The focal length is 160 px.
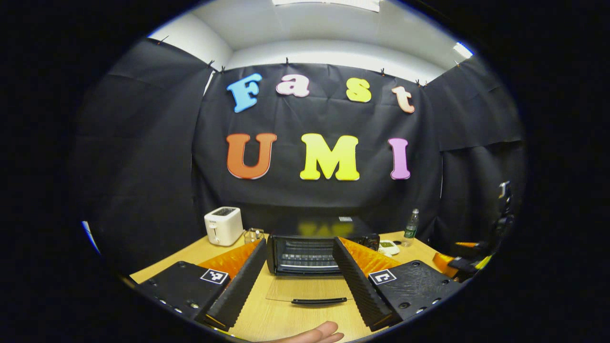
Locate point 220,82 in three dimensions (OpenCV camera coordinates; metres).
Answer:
(-0.656, -0.829, 0.864)

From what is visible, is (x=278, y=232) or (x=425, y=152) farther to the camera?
(x=425, y=152)

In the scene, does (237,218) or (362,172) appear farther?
(362,172)

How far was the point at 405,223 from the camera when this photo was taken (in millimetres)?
885

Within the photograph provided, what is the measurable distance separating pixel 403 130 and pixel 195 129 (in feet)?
4.940

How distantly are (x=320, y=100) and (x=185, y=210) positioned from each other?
1216mm

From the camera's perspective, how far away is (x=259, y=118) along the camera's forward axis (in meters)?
0.902

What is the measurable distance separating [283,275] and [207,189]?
0.794 m

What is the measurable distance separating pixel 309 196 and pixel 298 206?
0.308 feet

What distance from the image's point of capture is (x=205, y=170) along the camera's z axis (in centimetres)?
84.8

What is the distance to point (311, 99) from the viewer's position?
0.909 metres

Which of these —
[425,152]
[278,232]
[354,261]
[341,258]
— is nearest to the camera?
[354,261]

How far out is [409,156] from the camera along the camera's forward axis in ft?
2.906

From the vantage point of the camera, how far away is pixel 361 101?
3.038 ft

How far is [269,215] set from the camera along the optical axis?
85.5 centimetres

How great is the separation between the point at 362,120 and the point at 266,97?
0.688 m

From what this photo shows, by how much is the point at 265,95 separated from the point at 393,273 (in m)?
1.128

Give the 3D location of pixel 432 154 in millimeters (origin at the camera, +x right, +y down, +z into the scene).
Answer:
(1029, -179, 876)

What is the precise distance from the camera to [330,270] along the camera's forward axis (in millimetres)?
408

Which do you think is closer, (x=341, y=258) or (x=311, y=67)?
(x=341, y=258)

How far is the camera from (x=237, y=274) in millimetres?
73

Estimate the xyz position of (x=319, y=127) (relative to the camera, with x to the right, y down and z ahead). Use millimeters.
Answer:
(104, -341, 928)

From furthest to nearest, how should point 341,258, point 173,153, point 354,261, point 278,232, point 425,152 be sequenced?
1. point 425,152
2. point 173,153
3. point 278,232
4. point 341,258
5. point 354,261
